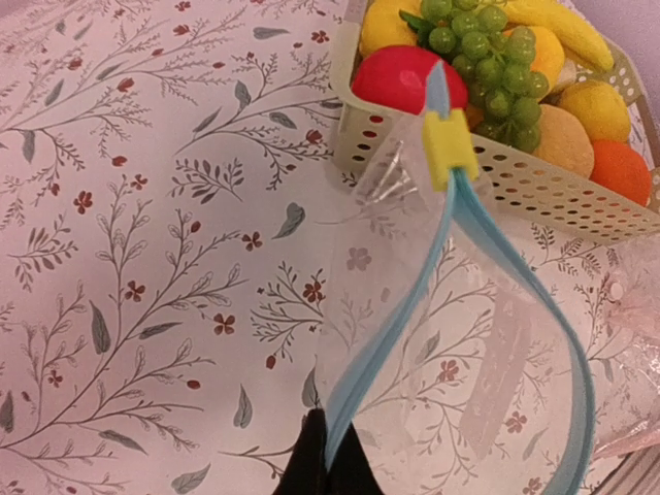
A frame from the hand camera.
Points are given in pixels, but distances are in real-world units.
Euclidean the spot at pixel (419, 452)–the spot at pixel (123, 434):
18.9 cm.
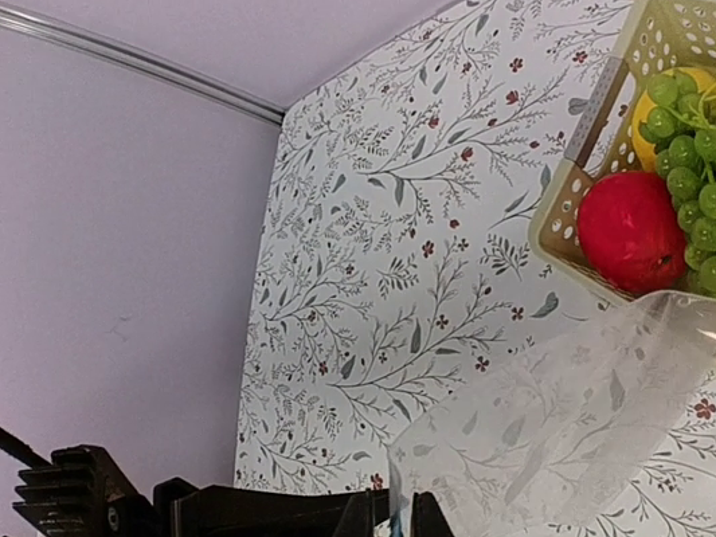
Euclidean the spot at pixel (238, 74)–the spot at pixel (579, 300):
69.4 cm.
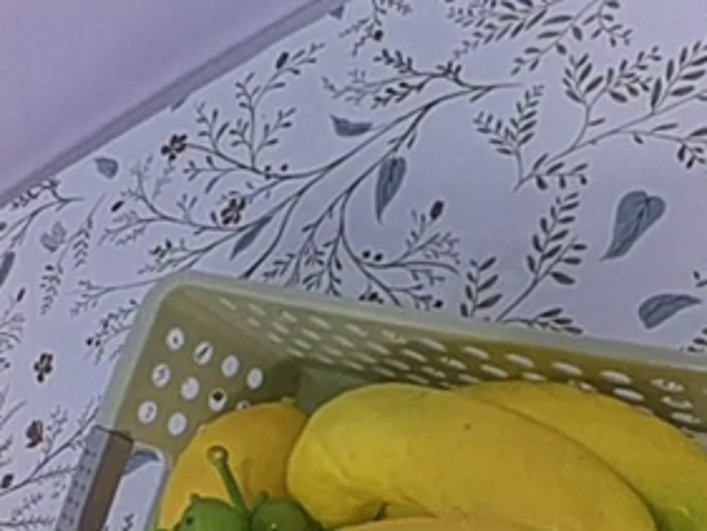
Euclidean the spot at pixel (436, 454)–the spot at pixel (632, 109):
19.8 cm.
